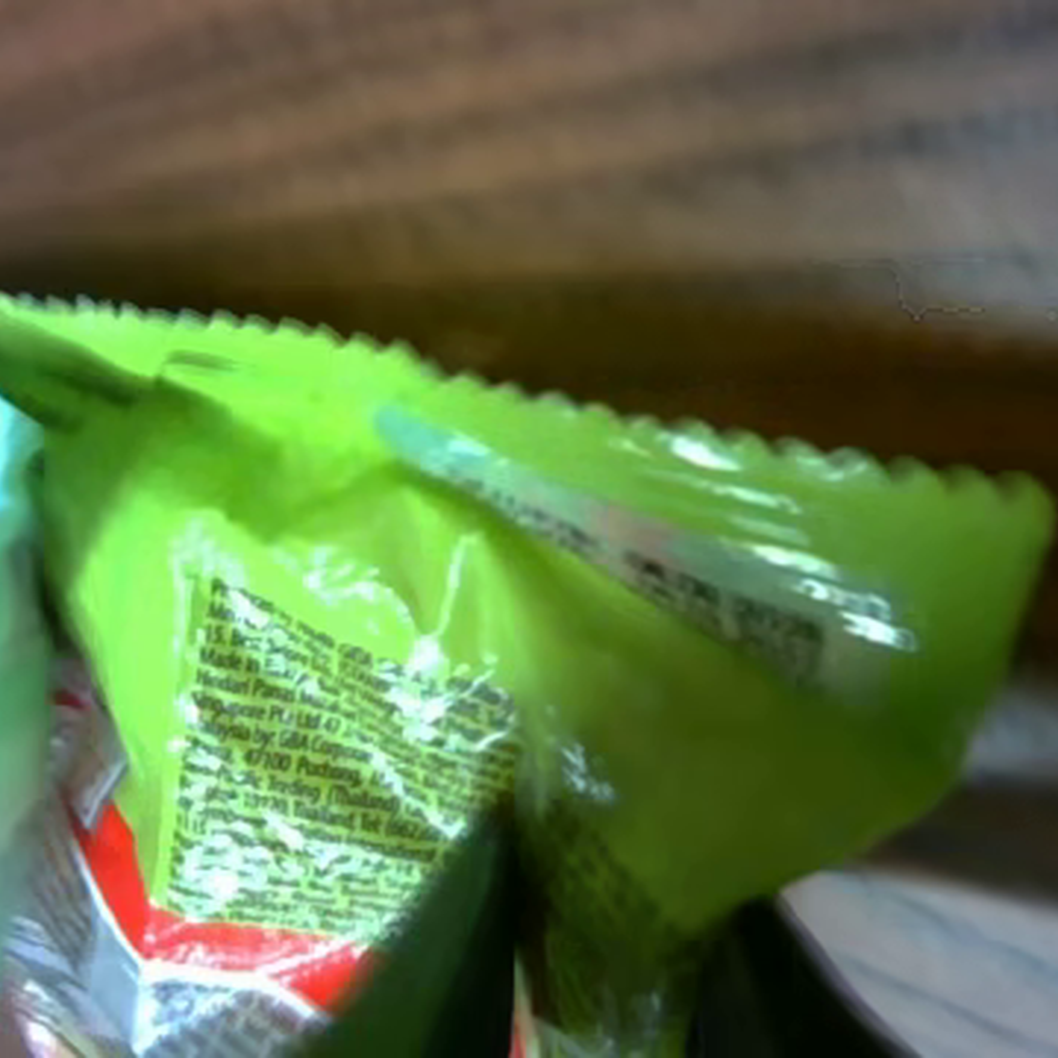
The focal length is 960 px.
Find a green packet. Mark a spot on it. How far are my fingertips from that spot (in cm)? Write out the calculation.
Where the fingertips would meet: pixel (597, 874), depth ≈ 9.5 cm
Green packet: pixel (442, 592), depth ≈ 8.5 cm
Forward = object depth - fingertip depth = 8.5 - 9.5 = -1.0 cm
Right of the fingertips ≈ -1.4 cm
Down from the fingertips ≈ -2.9 cm
Straight-line distance = √(forward² + right² + down²) = √((-1.0)² + (-1.4)² + (-2.9)²) = 3.4 cm
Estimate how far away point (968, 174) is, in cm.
6.5
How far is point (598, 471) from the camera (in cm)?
7.8
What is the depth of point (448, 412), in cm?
8.5
